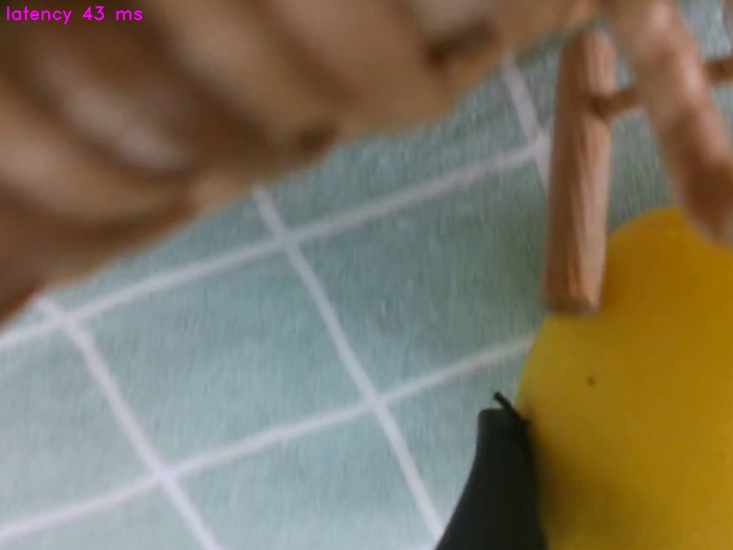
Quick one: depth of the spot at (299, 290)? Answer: 0.15 m
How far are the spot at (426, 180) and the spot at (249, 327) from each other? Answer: 0.05 m
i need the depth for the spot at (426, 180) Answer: 0.14 m
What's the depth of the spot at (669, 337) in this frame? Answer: 0.09 m
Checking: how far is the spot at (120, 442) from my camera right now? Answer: 0.16 m
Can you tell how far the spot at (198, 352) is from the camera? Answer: 0.15 m
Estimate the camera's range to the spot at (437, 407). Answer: 0.15 m
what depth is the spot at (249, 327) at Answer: 0.15 m
